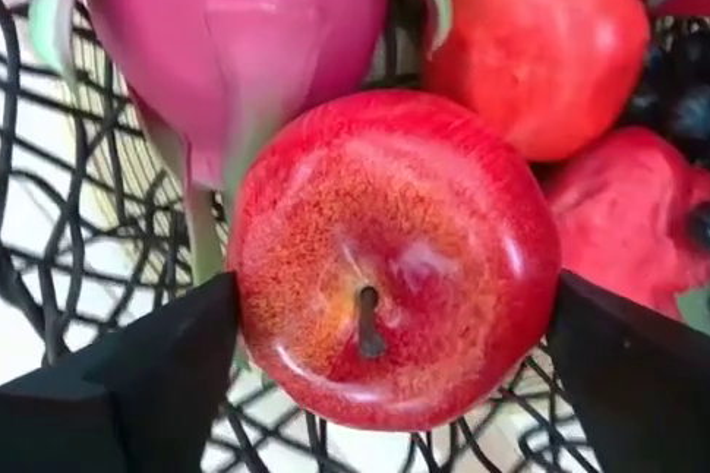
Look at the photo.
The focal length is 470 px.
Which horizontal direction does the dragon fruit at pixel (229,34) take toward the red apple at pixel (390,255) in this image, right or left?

Right.

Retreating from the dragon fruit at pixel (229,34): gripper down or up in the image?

Down.

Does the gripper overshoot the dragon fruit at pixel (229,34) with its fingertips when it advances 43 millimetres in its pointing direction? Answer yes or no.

Yes.

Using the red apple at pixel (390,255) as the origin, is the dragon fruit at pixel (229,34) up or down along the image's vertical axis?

Up.

